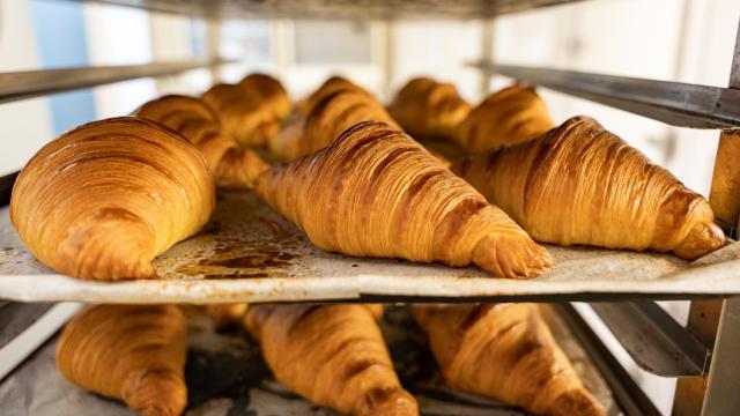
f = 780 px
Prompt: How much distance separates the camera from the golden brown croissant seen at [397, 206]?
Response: 14.7in

